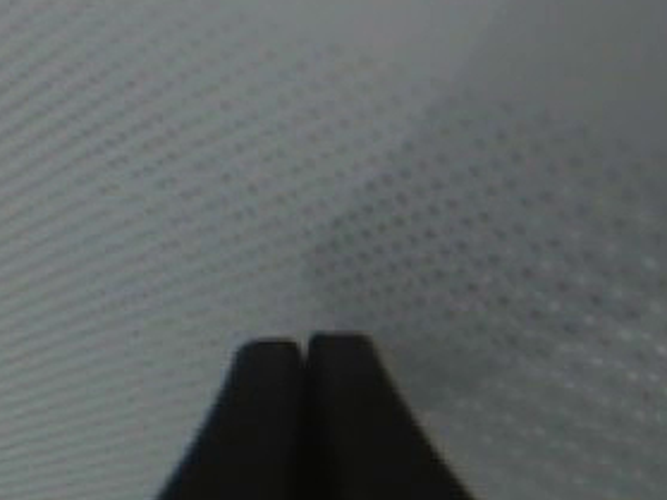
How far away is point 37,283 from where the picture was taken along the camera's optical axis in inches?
6.36

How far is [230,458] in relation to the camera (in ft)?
0.31

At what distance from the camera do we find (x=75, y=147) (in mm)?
141

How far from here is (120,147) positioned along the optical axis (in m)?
0.14

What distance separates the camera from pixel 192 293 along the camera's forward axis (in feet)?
0.48

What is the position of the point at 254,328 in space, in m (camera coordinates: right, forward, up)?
(-0.010, 0.144, -0.009)

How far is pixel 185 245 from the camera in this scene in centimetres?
14.2

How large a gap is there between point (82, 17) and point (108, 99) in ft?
0.03

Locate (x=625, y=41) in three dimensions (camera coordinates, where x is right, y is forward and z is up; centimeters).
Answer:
(2.5, 10.2, 1.8)

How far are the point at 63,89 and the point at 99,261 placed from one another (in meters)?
0.03

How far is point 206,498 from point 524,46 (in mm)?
48

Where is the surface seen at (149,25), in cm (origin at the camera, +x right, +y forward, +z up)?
(-2.0, 12.4, 2.4)

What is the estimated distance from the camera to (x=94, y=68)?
0.13 meters

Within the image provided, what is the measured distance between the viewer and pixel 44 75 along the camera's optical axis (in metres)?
0.14

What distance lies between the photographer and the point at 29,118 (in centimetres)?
14.2
